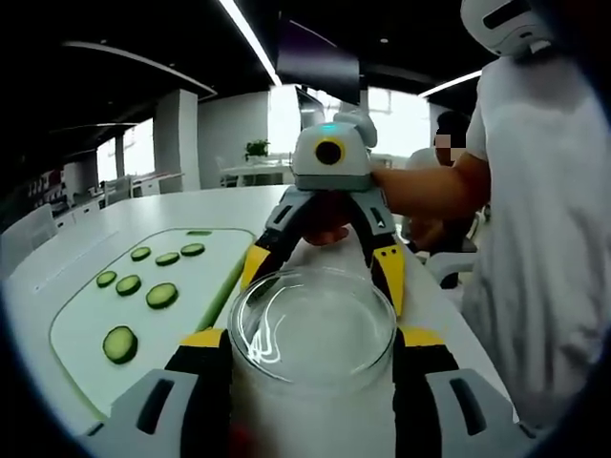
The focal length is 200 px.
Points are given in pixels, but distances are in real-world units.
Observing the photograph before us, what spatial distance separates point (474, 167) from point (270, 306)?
1.151 feet

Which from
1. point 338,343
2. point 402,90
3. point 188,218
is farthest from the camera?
point 402,90

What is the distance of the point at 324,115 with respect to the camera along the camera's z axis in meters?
0.97

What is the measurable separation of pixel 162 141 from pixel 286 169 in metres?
3.30

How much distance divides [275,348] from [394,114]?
5.08 meters

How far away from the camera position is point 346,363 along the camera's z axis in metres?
0.10

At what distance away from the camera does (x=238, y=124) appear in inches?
157.71

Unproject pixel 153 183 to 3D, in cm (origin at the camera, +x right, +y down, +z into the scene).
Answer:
(-229.5, -69.2, 218.7)

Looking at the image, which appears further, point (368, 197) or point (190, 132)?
point (190, 132)

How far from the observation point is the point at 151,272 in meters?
0.17

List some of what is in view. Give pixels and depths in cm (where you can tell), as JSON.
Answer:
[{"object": "board", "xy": [81, 334]}, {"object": "table", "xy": [229, 205], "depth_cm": 43.6}, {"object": "petri dish", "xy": [313, 329], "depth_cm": 12.4}]

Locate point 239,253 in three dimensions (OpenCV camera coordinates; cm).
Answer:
(-8.2, 2.4, 21.5)

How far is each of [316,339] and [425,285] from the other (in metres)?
0.12

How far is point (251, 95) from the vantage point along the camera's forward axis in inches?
148.66

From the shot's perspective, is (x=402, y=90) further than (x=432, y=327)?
Yes

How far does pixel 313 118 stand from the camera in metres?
0.84

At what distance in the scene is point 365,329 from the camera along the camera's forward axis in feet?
0.40

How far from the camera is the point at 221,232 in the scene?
276 mm
